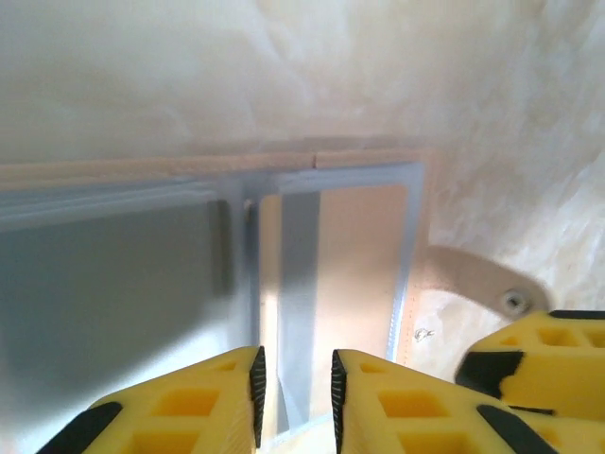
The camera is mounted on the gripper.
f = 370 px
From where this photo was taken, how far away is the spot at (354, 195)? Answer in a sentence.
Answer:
The distance between the camera and the spot at (354, 195) comes out to 0.132m.
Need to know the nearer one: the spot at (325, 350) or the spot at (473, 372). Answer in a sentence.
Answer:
Checking the spot at (325, 350) against the spot at (473, 372), the one with less depth is the spot at (473, 372).
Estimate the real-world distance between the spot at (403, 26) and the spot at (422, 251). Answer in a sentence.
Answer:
The distance of the spot at (403, 26) from the spot at (422, 251) is about 0.088m.
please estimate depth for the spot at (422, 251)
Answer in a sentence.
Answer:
The spot at (422, 251) lies at roughly 0.162m from the camera.
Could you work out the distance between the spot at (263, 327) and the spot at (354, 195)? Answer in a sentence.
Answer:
The Euclidean distance from the spot at (263, 327) to the spot at (354, 195) measures 0.056m.
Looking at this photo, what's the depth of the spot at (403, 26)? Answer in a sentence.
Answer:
The spot at (403, 26) is at a depth of 0.123m.
